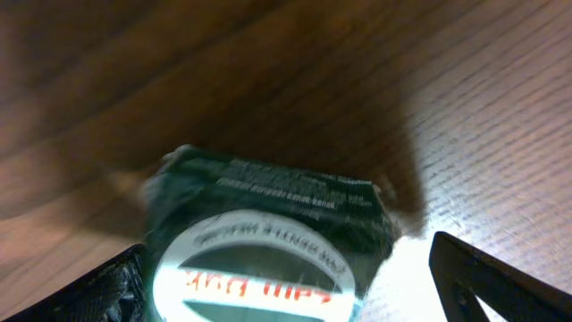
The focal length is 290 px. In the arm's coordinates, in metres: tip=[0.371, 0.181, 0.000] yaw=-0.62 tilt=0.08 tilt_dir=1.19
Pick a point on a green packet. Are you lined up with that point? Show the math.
Green packet: pixel (271, 236)
Going straight down, the gripper lands at: (282, 266)
Gap right in the image ≈ -0.002 m
Gap up in the image ≈ 0.022 m
Image right, in the arm's axes = (cos(yaw), sin(yaw)) = (cos(-0.62), sin(-0.62)) = (0.814, -0.581)
Image up, in the arm's axes = (-sin(yaw), cos(yaw)) = (0.581, 0.814)
Move = gap right * image right + gap up * image up = -0.002 * (0.814, -0.581) + 0.022 * (0.581, 0.814) = (0.011, 0.019) m
New position = tip + move = (0.371, 0.181) + (0.011, 0.019) = (0.382, 0.200) m
Distance to move = sqrt(0.011^2 + 0.019^2) = 0.022 m
Lined up (within 0.02 m)? 0.022 >= 0.02, so no
